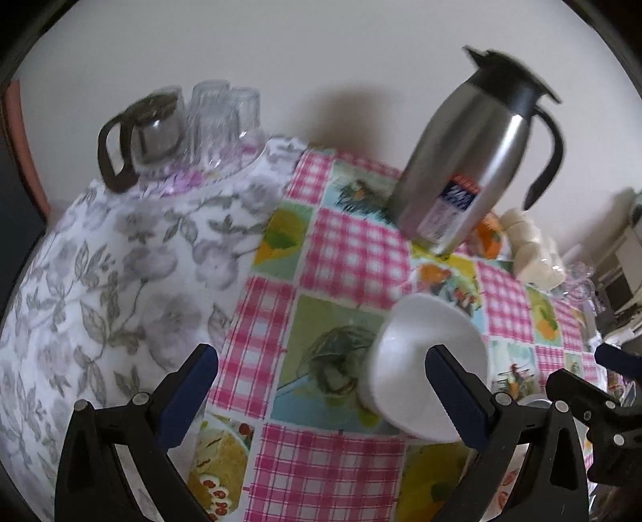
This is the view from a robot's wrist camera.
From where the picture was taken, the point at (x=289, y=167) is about 336 mm away.
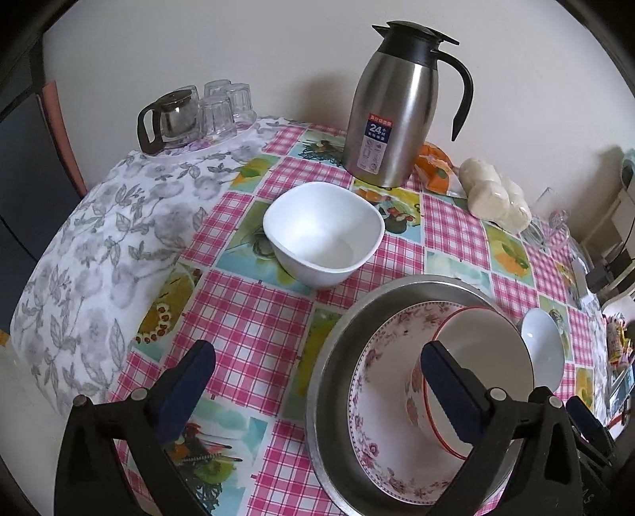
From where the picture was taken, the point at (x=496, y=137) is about 376 mm away.
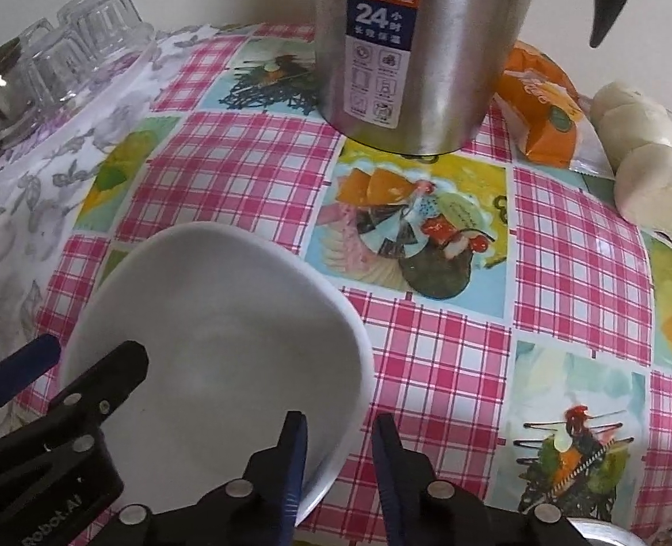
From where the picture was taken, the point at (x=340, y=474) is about 144 mm away.
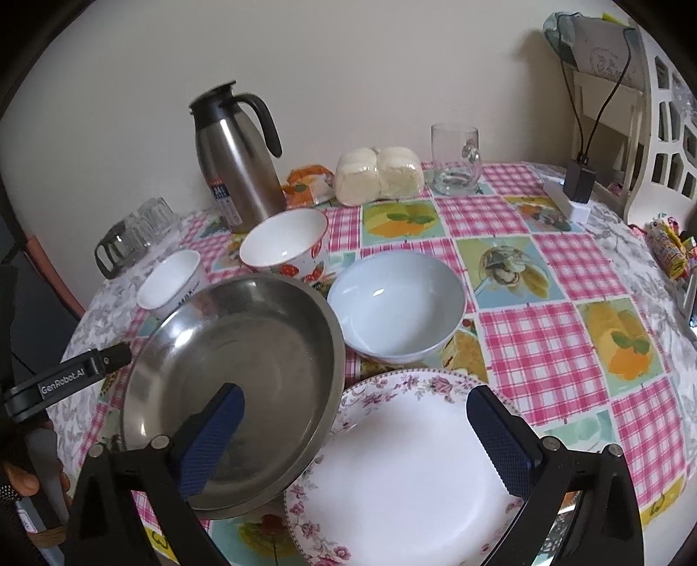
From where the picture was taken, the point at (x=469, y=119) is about 444 mm away.
